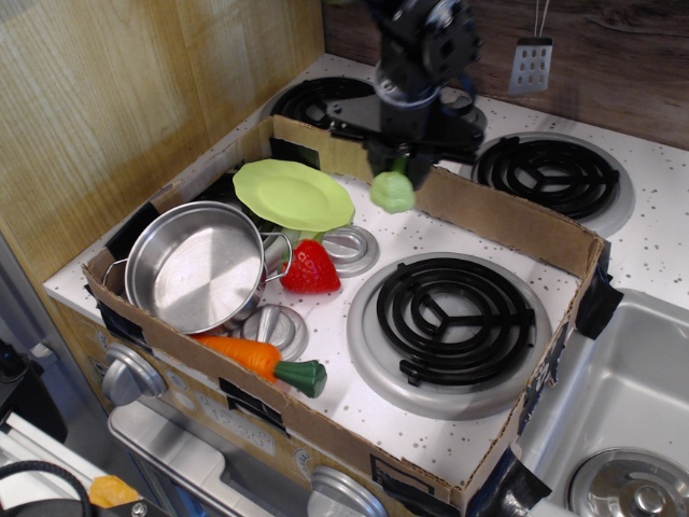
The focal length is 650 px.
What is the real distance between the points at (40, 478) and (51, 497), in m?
0.010
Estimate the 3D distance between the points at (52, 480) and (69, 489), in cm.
0.9
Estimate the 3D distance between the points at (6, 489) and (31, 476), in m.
0.010
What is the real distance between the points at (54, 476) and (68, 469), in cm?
0.6
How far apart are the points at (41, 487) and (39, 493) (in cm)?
0.3
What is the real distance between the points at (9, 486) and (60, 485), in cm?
2.1
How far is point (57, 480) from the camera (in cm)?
26.5
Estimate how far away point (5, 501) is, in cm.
26.0
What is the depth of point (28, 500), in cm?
26.0
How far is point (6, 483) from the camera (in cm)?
26.6
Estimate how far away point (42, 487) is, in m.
0.263
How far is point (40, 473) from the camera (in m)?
0.267
